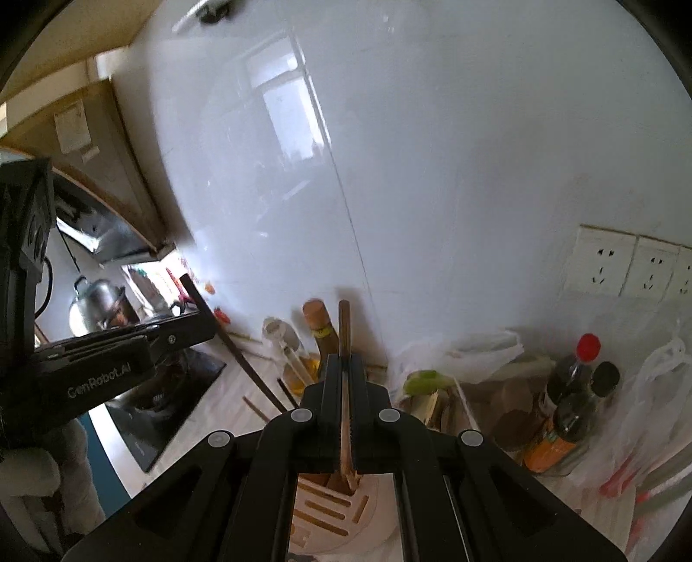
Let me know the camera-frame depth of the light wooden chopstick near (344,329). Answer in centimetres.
12.9
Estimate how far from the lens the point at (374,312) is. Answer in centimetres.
40.1
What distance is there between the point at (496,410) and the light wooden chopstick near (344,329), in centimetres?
30.5
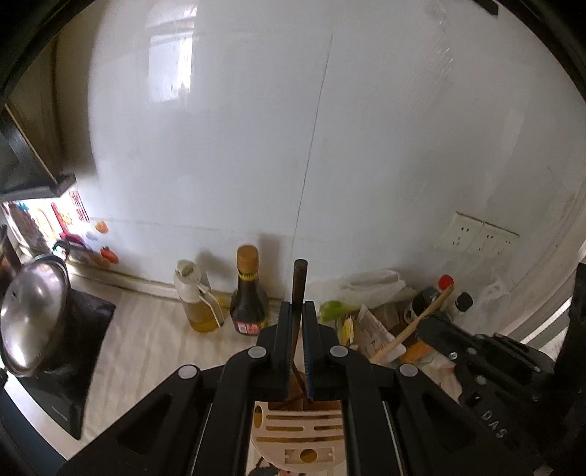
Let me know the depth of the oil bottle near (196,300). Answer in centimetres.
36.8
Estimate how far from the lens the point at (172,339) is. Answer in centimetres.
42.0
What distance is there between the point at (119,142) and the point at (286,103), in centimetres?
25.4
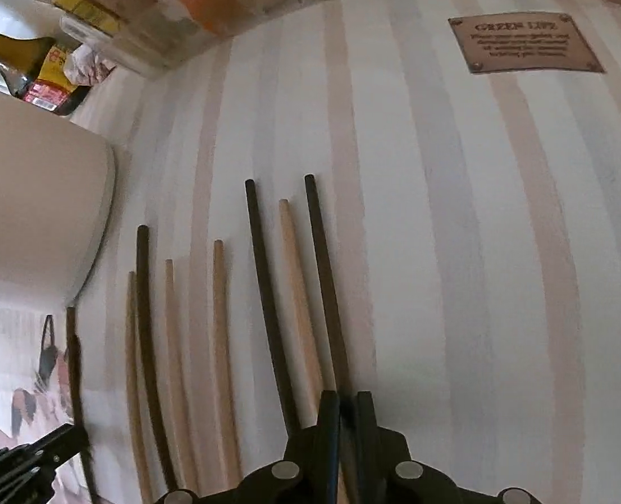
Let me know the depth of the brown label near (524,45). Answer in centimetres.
12.8
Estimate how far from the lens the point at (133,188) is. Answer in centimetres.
21.7
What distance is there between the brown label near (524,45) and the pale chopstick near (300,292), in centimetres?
16.7
